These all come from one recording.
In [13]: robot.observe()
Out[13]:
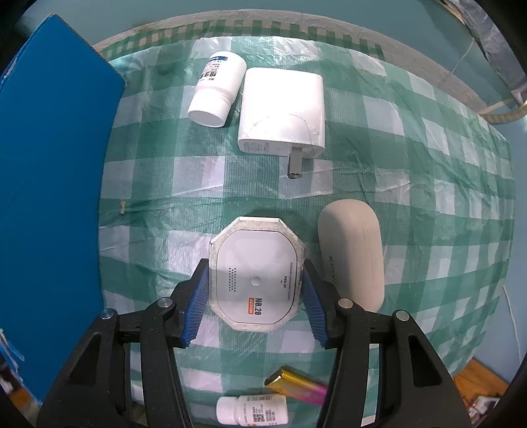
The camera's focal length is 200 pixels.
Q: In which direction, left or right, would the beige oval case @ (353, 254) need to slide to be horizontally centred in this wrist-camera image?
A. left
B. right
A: A
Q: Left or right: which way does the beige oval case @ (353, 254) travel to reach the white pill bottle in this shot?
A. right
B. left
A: B
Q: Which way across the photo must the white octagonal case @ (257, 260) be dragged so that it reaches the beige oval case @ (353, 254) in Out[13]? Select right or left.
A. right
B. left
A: A
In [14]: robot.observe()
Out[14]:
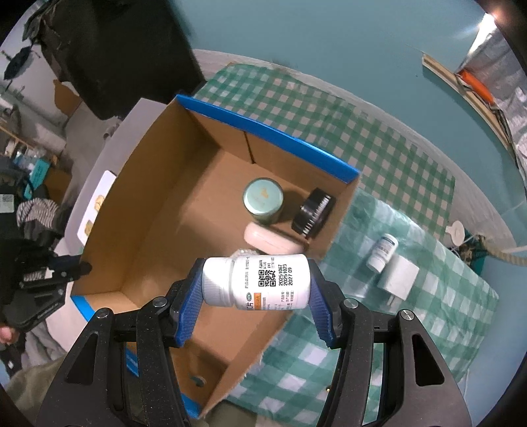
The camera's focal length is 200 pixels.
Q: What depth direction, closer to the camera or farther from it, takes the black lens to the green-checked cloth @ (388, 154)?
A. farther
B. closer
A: A
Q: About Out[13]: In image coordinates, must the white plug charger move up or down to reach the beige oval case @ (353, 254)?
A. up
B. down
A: B
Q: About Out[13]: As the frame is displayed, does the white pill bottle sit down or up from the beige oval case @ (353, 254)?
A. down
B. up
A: B
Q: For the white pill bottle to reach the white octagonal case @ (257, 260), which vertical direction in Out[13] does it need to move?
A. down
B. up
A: A
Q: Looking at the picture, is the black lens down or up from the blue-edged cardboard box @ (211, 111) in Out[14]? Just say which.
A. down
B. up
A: A
